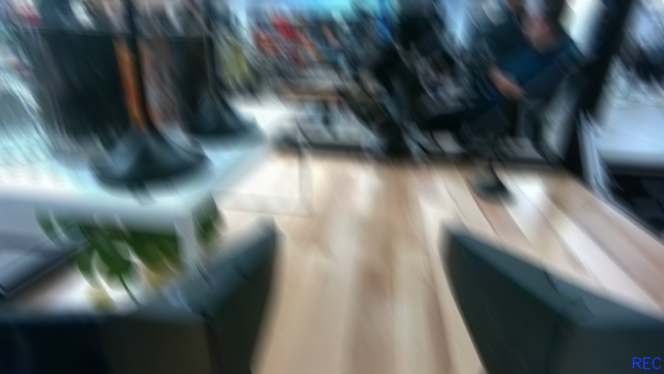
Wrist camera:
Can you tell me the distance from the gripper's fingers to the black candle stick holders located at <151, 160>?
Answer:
17.3 cm
